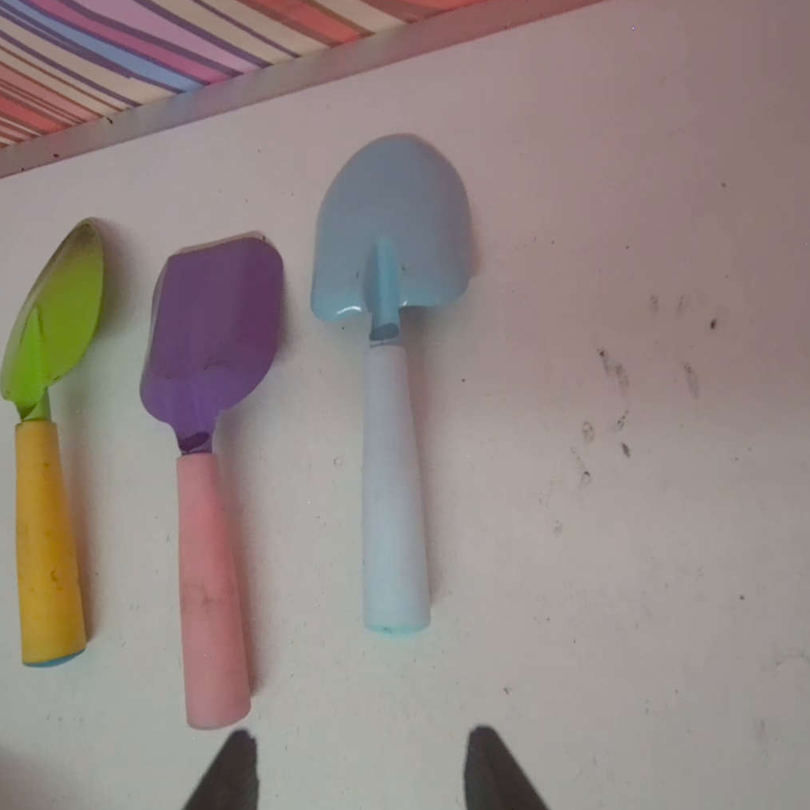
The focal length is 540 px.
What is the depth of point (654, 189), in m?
0.216
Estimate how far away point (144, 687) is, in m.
0.242
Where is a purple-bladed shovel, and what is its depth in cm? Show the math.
Position in the image: (220, 282)
Endpoints: (184, 677), (219, 242)
Size in pixels = √((219 - 184)² + (677 - 242)²) = 436 px
True size ≈ 18.2 cm
Distance = focal length × true size / size in pixels = 540 × 18.2 / 436 = 22.5 cm
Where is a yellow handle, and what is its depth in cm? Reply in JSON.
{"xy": [44, 532], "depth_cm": 23.8}
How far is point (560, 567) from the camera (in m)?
0.204
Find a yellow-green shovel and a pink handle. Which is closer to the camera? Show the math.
Yellow-green shovel: at (60, 312), depth ≈ 25.9 cm
Pink handle: at (210, 586), depth ≈ 21.3 cm
Compare the depths: 21.3 < 25.9
Closer: pink handle
